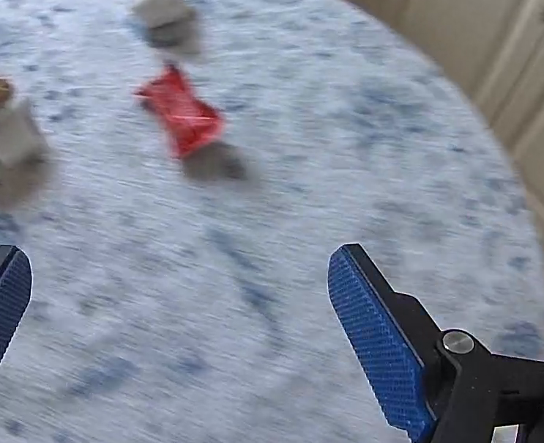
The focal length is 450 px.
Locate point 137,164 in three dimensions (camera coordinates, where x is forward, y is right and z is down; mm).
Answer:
(250, -77, -32)

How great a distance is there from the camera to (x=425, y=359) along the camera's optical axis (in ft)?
0.266

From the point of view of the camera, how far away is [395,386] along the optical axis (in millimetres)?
86

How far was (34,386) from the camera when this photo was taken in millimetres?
186

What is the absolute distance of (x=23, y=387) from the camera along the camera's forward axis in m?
0.185

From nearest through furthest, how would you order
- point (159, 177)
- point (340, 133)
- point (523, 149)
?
point (159, 177) < point (340, 133) < point (523, 149)

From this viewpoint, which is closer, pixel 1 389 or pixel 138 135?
pixel 1 389

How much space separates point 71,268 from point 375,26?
0.284 m

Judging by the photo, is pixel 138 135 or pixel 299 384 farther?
pixel 138 135

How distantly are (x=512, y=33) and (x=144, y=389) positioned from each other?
0.923 meters

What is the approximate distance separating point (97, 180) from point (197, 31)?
0.462 ft

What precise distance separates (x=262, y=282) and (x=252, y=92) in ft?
0.420

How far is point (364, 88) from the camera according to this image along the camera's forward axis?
0.300 meters

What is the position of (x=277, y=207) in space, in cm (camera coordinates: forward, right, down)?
(24.9, 0.3, -0.7)

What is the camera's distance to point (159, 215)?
0.781 feet

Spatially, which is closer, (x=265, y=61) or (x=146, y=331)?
(x=146, y=331)

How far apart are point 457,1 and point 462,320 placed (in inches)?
33.37

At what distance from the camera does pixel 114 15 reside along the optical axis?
308mm

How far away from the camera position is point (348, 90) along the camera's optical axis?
0.296 metres

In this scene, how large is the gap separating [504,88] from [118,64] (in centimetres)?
88.3

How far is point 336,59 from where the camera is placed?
31.0 cm

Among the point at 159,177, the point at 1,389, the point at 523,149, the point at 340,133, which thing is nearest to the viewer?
the point at 1,389

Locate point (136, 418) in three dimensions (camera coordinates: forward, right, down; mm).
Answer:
(190, -57, 94)
